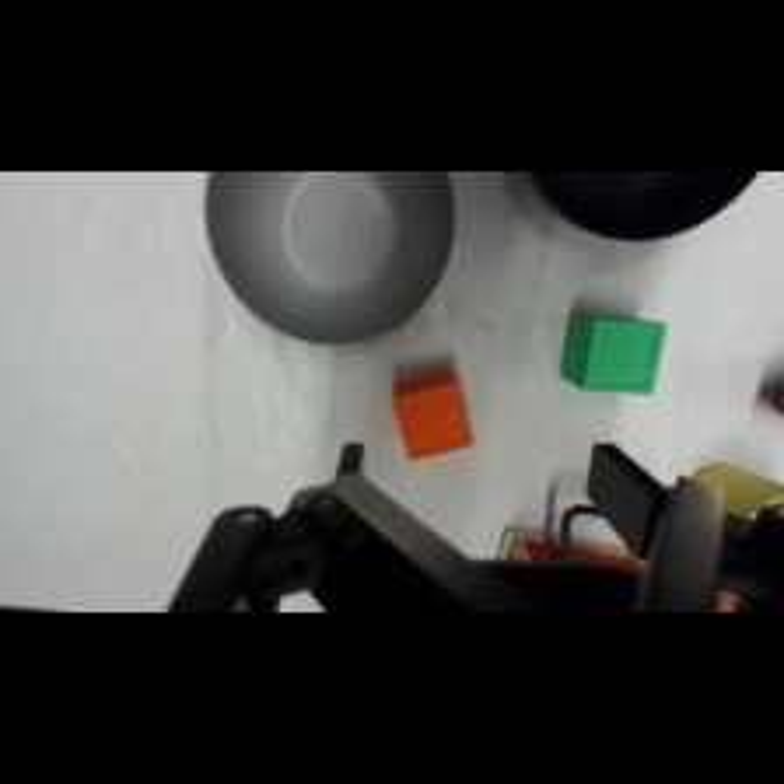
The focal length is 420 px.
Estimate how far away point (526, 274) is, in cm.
36.5
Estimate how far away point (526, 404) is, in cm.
39.3
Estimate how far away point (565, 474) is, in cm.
41.0
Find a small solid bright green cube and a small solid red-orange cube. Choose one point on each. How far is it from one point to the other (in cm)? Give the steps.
Small solid bright green cube: at (603, 355), depth ≈ 33.1 cm
Small solid red-orange cube: at (432, 411), depth ≈ 34.4 cm
Offset in the image plane ≈ 14.0 cm
Depth offset = 34.4 − 33.1 = 1.3 cm
Straight-line distance = √(offset in the image plane² + depth offset²) = √(14.0² + 1.3²) = 14.1 cm
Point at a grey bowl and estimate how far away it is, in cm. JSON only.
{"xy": [323, 257], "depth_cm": 36.2}
